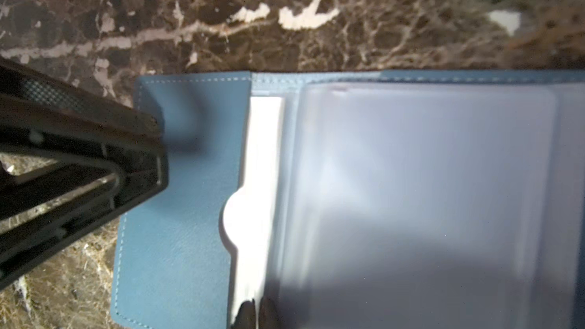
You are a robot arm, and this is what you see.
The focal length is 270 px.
forward end effector travel left to the white strip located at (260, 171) (mm): 25
left-right and up-down from the tool axis to the white strip (mm): right: 2, up: 40
